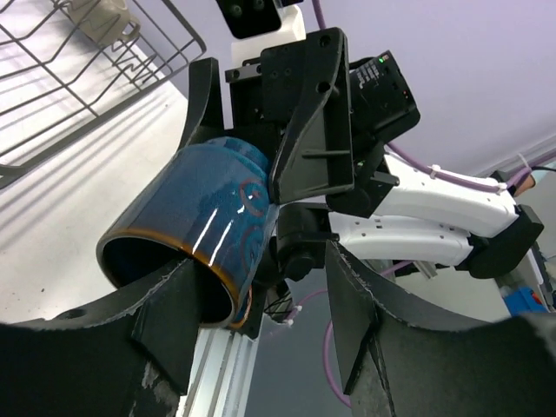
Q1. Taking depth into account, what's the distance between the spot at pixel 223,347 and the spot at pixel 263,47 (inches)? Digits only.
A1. 13.2

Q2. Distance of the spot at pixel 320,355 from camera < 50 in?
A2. Yes

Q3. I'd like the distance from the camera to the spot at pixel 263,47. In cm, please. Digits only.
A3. 24.4

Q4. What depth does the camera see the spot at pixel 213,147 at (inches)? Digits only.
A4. 6.2

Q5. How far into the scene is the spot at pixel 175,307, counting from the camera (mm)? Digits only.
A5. 112

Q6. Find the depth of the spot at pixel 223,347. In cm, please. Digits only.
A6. 41.1

